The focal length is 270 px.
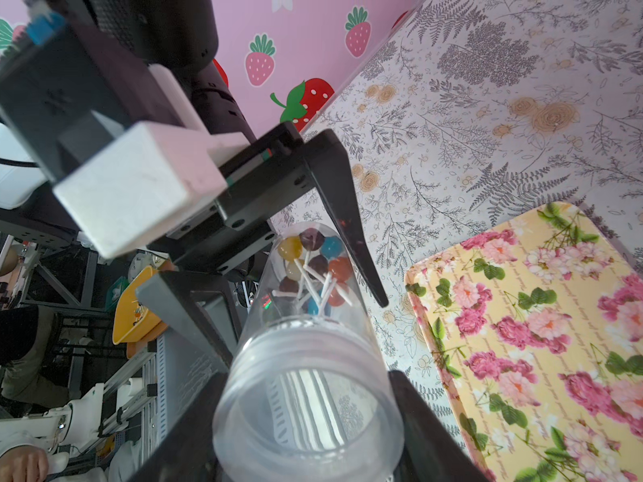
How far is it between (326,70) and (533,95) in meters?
0.439

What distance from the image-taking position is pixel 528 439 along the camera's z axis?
305 mm

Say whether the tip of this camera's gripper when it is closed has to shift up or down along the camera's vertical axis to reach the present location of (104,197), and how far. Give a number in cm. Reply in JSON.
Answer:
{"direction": "up", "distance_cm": 5.8}

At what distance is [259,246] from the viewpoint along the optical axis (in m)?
0.154

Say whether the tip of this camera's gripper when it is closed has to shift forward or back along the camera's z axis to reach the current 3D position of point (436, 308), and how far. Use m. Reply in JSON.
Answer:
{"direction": "forward", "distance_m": 0.297}

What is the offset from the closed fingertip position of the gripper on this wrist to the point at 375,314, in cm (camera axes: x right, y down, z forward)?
(9.0, 6.1, 34.6)

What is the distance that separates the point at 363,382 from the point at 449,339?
347 mm

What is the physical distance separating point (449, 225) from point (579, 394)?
22.0cm

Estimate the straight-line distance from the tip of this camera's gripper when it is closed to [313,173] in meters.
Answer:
0.080

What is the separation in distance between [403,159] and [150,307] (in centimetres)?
46.3

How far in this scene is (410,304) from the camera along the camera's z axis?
418 millimetres

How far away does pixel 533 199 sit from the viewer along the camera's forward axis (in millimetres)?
369

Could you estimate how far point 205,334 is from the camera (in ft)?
0.459

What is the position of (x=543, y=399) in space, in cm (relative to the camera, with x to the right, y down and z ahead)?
(23.7, 15.8, 30.7)

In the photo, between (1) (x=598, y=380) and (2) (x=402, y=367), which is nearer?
(1) (x=598, y=380)

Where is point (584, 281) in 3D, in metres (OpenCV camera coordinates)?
(0.289, 0.042, 0.317)

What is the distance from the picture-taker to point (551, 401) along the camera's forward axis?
0.996 ft

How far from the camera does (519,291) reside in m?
0.345

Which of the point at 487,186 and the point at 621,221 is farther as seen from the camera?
the point at 487,186

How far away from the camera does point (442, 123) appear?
473 mm

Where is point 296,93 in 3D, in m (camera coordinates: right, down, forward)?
(-0.065, -0.348, 0.673)

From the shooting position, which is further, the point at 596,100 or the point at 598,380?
the point at 596,100

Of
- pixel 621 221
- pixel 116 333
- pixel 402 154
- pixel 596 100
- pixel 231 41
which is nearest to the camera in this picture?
pixel 621 221

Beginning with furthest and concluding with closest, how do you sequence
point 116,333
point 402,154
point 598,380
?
point 116,333, point 402,154, point 598,380

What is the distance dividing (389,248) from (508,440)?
0.262 metres

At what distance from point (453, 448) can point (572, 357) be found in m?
0.341

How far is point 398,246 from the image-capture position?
0.454 metres
